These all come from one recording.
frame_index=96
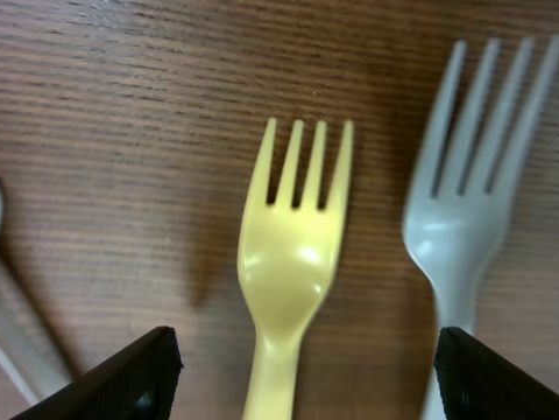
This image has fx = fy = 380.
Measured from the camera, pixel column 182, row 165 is 92mm away.
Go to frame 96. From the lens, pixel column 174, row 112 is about 87mm away.
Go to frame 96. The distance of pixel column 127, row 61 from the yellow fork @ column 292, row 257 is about 57mm.
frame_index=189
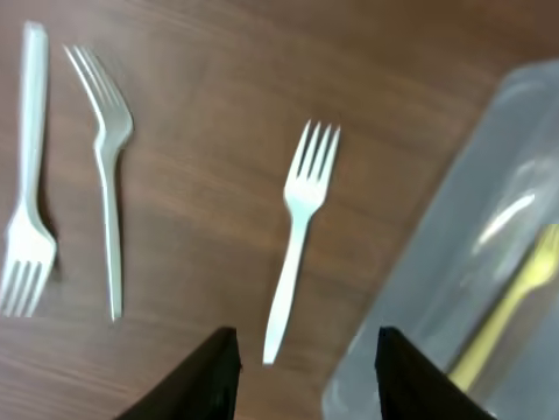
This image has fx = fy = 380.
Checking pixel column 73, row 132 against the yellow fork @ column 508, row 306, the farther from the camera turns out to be the yellow fork @ column 508, row 306.
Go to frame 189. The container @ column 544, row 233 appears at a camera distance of 264mm.
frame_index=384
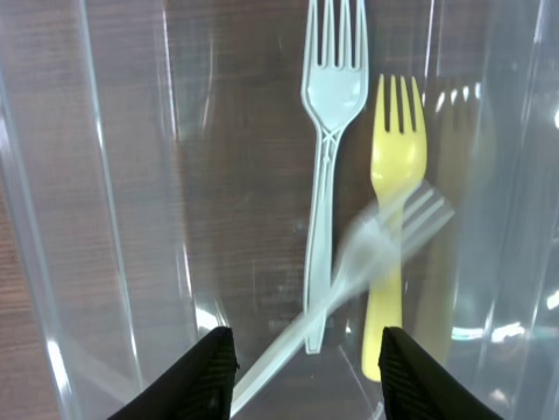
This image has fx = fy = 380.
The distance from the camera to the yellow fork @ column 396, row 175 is 167mm.
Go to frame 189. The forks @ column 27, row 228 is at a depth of 245mm.
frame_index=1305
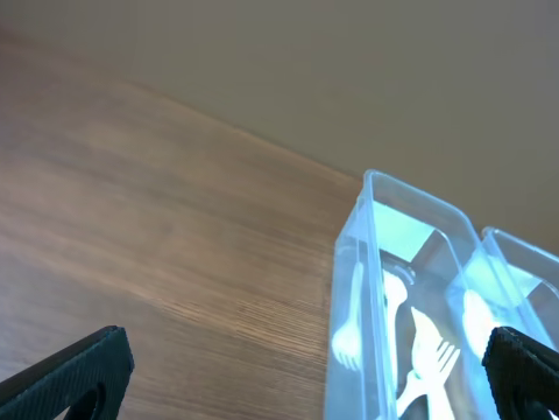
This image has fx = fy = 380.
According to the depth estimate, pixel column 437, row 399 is 315mm from the camera.
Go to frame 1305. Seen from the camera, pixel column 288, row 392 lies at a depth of 275mm.
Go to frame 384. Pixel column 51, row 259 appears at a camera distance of 187mm.
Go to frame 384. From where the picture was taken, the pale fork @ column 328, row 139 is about 170mm away.
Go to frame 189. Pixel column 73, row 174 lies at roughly 239mm from the camera.
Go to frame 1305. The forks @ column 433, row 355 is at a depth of 354mm.
